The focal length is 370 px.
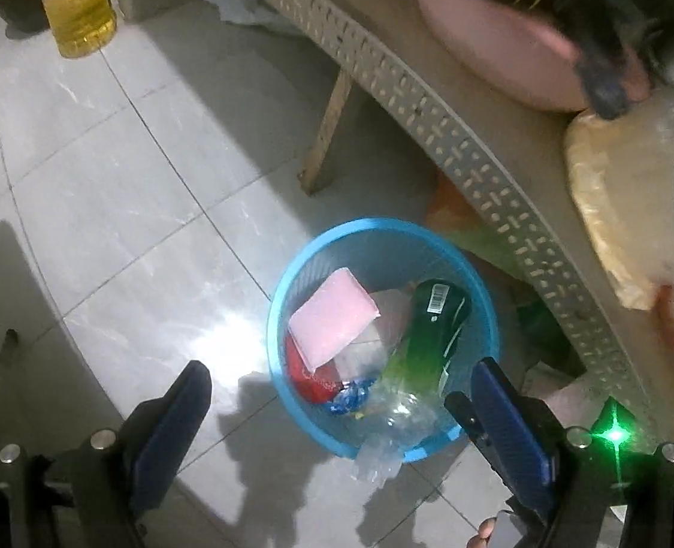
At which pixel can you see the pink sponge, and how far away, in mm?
(334,326), 368 mm

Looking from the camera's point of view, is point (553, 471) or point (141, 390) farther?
point (141, 390)

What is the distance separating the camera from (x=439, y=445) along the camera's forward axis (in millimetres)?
330

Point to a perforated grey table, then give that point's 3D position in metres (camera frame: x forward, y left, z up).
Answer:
[399,83], at (0.281, -0.053, 0.162)

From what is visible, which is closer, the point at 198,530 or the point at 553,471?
the point at 553,471

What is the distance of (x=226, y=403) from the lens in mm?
495

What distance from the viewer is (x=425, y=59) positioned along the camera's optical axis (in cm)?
26.9

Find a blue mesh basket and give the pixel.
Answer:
[280, 306]

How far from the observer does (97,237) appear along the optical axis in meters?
0.508

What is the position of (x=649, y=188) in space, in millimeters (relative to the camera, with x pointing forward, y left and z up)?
(194, -231, 62)

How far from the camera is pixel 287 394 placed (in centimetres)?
31.9

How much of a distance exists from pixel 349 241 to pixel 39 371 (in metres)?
0.521

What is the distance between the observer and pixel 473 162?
275mm

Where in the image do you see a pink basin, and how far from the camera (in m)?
(496,29), 0.204 m

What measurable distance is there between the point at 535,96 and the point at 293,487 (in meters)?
0.573

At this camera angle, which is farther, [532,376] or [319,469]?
[532,376]

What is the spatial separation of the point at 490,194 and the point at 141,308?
1.607ft

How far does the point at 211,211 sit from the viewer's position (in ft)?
1.858

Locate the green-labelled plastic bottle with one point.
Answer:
(426, 335)

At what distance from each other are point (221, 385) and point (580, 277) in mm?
470

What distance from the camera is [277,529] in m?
0.457

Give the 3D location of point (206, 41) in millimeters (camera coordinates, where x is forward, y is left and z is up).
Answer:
(658, 291, 511)
